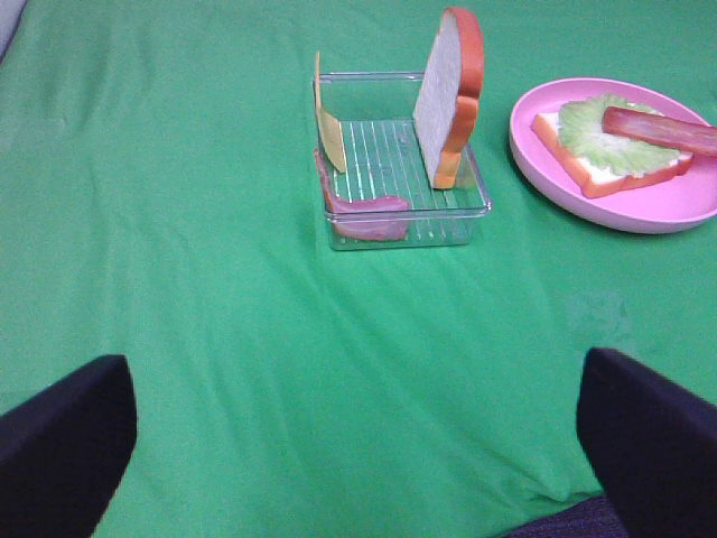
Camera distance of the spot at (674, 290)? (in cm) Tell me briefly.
45.1 cm or so.
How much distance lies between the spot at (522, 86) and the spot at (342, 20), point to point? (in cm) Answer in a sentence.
I get 23.8 cm.
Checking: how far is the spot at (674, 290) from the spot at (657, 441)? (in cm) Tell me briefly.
Around 41.1 cm, point to point.
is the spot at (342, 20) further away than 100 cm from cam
No.
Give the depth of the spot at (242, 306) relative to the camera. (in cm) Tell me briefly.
Approximately 41.8 cm.
